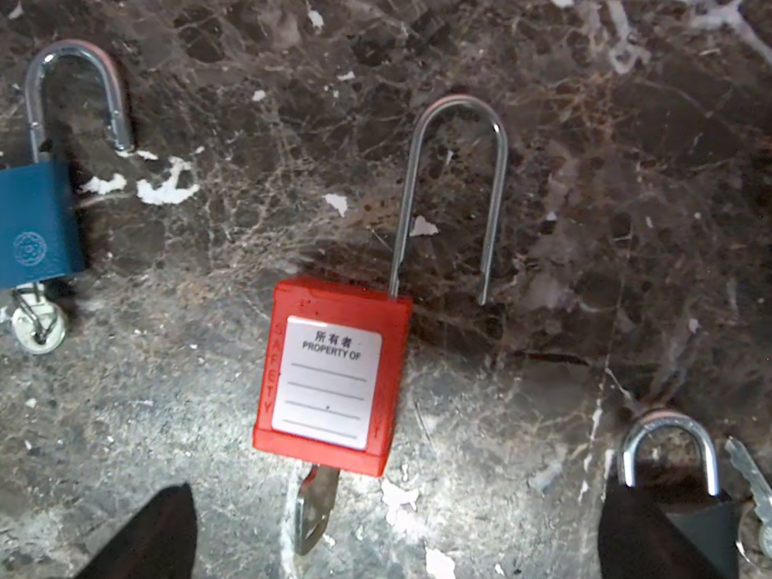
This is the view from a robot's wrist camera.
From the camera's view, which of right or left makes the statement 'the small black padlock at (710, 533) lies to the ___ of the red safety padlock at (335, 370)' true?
Right.
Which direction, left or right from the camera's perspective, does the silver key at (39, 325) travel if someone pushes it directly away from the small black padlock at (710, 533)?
Left.
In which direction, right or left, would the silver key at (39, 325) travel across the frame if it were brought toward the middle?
Right.
